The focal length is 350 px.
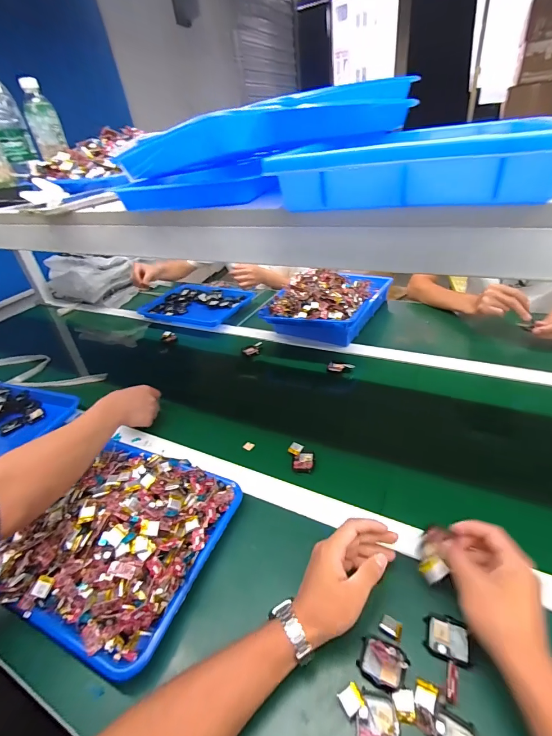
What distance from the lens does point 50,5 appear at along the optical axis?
131.8 cm

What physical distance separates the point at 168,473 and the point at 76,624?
19.5 centimetres

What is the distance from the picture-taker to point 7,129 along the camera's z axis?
621 mm

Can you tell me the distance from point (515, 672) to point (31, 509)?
1.725 ft

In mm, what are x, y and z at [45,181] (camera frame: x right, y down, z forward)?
(-369, -301, 547)

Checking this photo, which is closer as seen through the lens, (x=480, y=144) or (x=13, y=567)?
(x=480, y=144)

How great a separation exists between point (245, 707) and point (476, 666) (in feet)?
0.756

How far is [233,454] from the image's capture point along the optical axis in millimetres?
638

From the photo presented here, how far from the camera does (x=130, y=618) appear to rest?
1.296 feet

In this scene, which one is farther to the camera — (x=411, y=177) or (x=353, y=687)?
(x=353, y=687)

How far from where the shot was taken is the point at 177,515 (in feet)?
1.609

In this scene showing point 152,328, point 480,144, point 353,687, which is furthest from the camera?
point 152,328

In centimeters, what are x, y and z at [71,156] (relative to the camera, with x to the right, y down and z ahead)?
(-34.0, -35.5, 56.4)

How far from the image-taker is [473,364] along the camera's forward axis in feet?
2.517

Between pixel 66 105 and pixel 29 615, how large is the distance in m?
1.857

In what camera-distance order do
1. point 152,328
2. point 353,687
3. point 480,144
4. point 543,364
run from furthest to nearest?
point 152,328
point 543,364
point 353,687
point 480,144

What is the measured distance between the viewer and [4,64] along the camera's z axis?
1.152m

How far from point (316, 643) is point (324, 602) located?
0.035 meters

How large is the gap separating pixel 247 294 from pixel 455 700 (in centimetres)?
97.0

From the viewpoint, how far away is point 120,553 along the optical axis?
0.442m

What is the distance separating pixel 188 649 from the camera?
430 millimetres

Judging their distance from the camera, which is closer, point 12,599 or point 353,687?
point 353,687

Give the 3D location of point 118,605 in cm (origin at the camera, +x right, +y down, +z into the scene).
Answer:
(-17.7, 26.5, 40.5)
